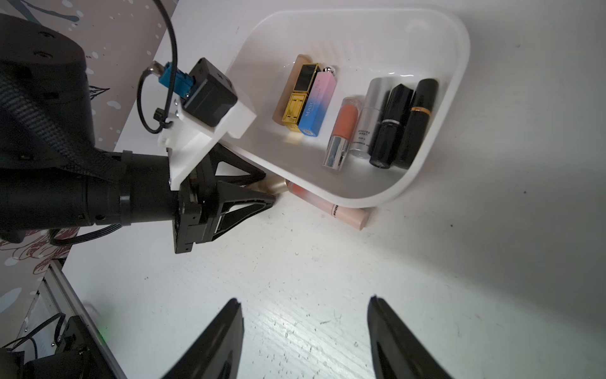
Pointing the TCP at the storage box near column 458, row 65 means moving it in the image up.
The sideways correction needed to align the end effector with the storage box near column 458, row 65 is 4.2 in to the right.
Looking through the camera, the storage box near column 458, row 65 is about 5.8 in away.
